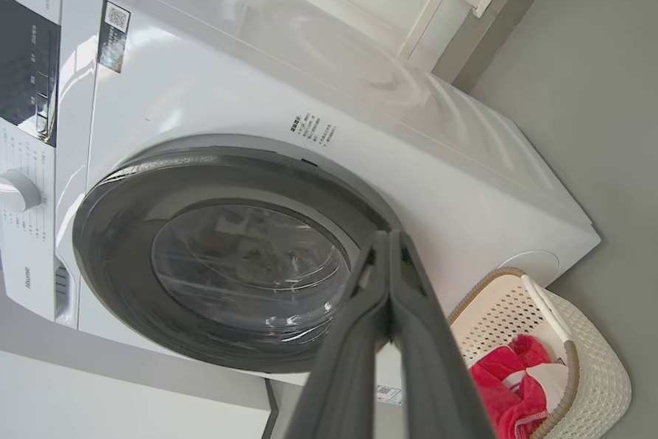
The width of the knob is 4.9 centimetres.
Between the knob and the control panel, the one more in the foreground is the control panel.
